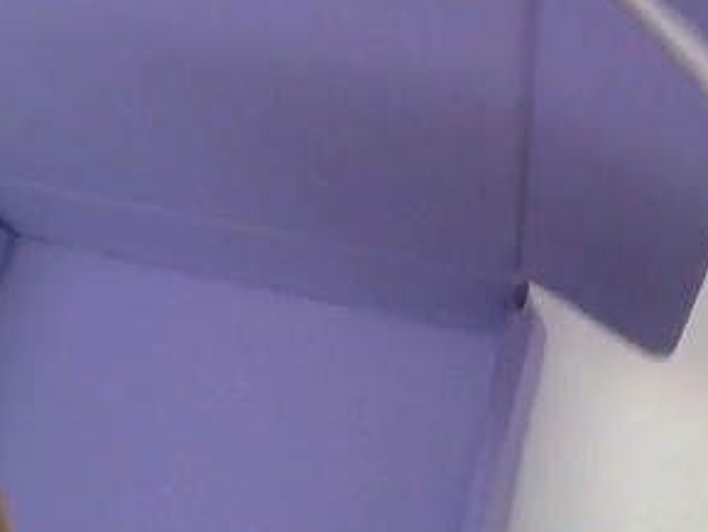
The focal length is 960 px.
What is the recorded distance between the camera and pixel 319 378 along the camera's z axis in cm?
24.9

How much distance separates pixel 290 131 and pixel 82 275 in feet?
0.369

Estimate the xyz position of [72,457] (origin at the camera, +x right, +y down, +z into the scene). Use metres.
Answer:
(-0.070, 0.047, 0.255)

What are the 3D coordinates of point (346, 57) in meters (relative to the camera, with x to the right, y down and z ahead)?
(-0.001, -0.033, 0.148)

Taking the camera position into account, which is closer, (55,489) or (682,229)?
(682,229)

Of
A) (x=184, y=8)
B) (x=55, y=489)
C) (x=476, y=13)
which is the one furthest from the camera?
(x=55, y=489)

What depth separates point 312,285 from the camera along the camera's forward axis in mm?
246

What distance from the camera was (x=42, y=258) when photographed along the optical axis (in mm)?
270

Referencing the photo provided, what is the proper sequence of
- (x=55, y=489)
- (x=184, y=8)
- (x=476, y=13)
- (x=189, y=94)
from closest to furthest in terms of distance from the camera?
(x=476, y=13)
(x=184, y=8)
(x=189, y=94)
(x=55, y=489)

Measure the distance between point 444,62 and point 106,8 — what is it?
5.6 cm

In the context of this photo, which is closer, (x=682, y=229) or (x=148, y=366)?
(x=682, y=229)

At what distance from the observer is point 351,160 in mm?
178

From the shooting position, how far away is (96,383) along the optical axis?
0.259 metres

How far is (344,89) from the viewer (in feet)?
0.514

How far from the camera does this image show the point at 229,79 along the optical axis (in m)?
0.164

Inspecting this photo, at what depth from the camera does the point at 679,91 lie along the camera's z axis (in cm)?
12.5

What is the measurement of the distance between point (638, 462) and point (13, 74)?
162mm

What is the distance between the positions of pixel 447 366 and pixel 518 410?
0.069 ft

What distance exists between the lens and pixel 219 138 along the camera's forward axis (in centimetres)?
18.5

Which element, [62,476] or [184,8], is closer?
[184,8]

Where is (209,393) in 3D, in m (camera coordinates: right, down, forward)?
(-0.036, 0.032, 0.253)

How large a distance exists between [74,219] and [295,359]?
0.065 metres

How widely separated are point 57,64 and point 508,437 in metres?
0.133
